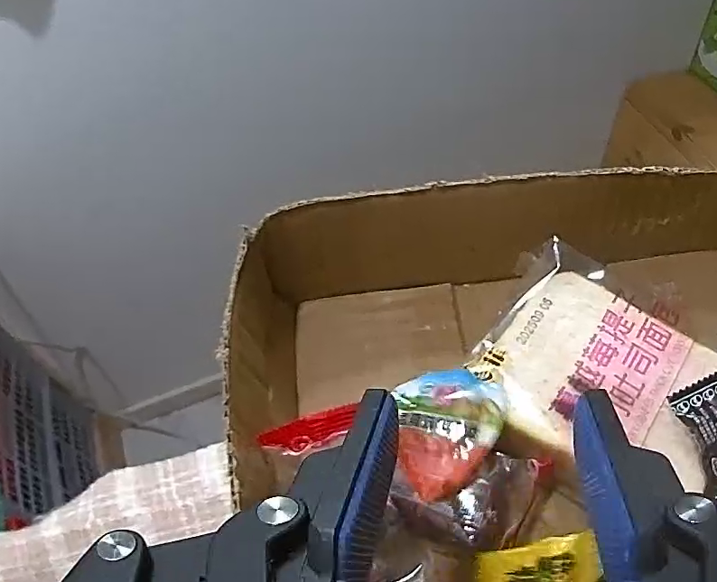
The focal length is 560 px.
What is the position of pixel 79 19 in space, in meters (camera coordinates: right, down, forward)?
(-0.276, -0.241, 0.430)

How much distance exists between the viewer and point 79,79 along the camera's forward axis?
18.73 inches

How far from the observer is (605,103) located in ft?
2.461

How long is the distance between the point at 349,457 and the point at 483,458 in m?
0.089

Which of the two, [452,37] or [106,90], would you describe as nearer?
[106,90]

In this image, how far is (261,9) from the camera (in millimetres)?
489

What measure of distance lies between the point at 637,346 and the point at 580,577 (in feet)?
0.305

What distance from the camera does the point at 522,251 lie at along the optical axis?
254mm

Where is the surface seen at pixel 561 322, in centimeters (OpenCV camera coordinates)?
(7.8, 1.3, 20.5)

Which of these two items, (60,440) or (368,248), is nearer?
(368,248)

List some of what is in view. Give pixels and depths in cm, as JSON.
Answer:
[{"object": "cardboard box", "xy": [407, 213], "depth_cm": 23.6}]

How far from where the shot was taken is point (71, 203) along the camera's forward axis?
1.917ft

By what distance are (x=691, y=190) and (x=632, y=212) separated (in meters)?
0.032

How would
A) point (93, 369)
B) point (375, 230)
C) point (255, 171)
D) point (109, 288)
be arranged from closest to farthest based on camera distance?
point (375, 230)
point (255, 171)
point (109, 288)
point (93, 369)

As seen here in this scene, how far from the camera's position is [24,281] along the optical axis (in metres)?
0.640

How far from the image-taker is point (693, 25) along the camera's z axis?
0.661 metres

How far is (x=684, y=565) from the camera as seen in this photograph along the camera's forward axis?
64 millimetres

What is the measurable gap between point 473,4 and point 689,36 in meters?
0.407
